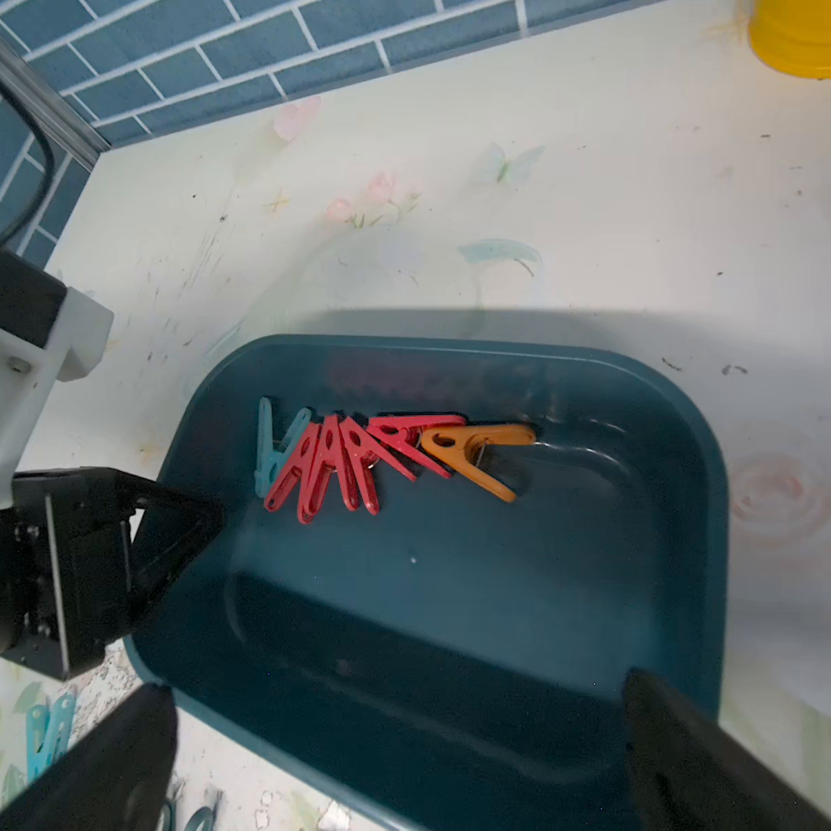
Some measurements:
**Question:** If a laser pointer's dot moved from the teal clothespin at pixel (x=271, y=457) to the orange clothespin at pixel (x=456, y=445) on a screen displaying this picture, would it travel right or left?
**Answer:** Right

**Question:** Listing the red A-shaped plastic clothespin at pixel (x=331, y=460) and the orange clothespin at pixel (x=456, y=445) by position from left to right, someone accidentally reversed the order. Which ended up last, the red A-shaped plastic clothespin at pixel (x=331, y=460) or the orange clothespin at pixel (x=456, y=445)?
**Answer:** The red A-shaped plastic clothespin

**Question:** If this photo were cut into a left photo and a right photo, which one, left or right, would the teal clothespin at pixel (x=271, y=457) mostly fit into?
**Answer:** Left

